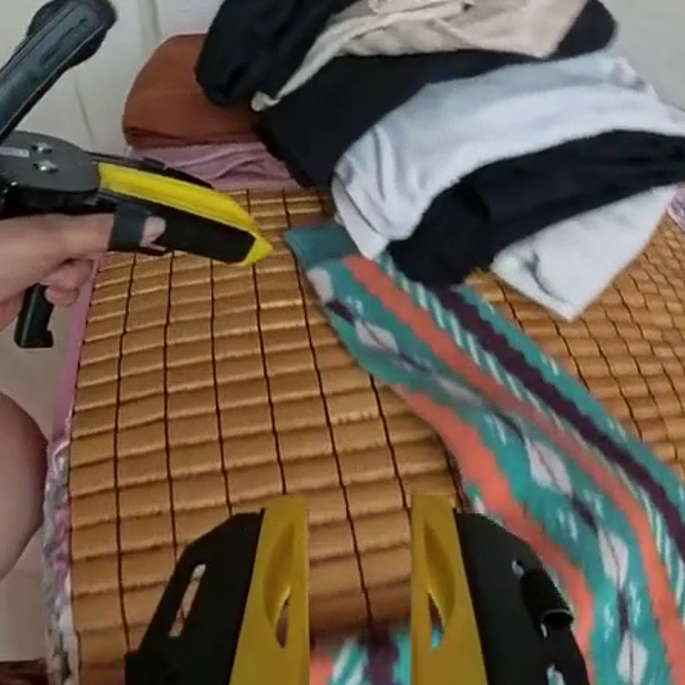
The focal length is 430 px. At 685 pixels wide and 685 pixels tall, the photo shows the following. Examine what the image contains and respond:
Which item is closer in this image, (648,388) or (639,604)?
(639,604)

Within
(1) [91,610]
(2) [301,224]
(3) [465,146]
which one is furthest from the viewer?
(2) [301,224]

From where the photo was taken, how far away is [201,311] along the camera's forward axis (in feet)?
1.182

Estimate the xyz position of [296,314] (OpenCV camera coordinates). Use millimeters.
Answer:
(-37, -23, 362)

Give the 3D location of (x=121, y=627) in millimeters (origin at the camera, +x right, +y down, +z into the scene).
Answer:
(-146, 167, 209)

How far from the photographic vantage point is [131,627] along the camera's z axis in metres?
0.210

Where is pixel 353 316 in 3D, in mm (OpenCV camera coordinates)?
(8, -21, 353)

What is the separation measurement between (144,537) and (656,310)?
549 millimetres

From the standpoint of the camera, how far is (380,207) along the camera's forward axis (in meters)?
0.322

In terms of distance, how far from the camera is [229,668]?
5.7 centimetres

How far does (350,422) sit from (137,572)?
0.180 m

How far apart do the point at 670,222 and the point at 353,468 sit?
2.270 ft

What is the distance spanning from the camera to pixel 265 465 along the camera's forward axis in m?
0.280

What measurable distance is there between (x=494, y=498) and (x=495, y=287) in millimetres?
210

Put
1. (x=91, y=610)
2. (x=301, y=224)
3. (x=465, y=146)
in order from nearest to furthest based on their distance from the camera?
(x=91, y=610)
(x=465, y=146)
(x=301, y=224)

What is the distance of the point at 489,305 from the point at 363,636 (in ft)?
0.953

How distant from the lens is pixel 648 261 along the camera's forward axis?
49.4 cm

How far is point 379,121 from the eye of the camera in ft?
1.020

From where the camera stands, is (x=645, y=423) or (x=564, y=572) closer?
(x=564, y=572)

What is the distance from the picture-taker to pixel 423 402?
299 mm

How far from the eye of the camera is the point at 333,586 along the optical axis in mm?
231

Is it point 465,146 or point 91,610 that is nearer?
point 91,610

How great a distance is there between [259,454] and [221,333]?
0.368ft
